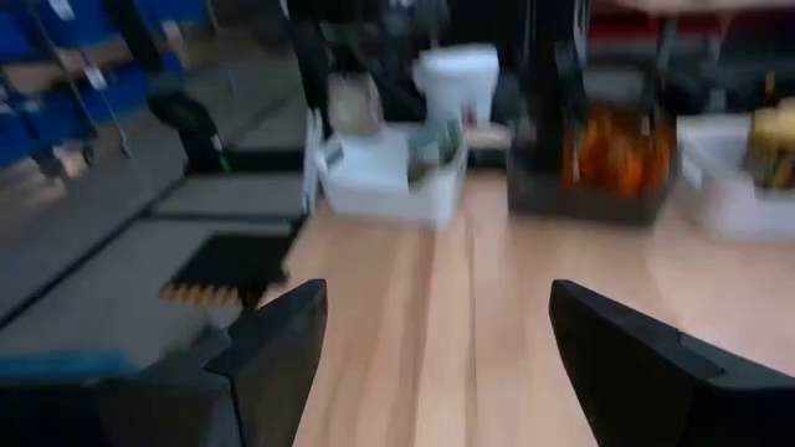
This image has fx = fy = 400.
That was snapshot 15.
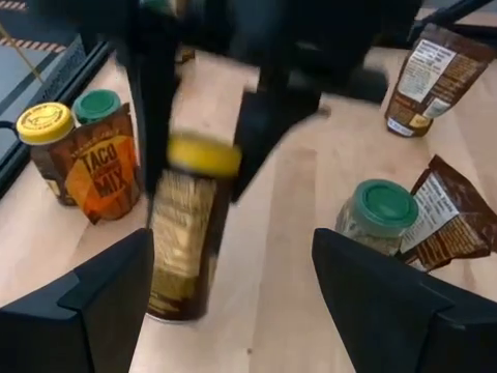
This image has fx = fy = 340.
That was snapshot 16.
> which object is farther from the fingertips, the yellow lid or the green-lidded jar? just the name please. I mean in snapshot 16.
The yellow lid.
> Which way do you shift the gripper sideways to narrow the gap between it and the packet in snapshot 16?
Right.
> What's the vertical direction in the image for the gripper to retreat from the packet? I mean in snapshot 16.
Down.
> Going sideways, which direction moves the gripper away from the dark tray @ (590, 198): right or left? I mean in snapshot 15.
Left.
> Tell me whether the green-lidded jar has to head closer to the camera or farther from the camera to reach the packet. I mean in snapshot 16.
Farther.
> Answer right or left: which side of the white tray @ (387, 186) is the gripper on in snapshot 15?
Right.
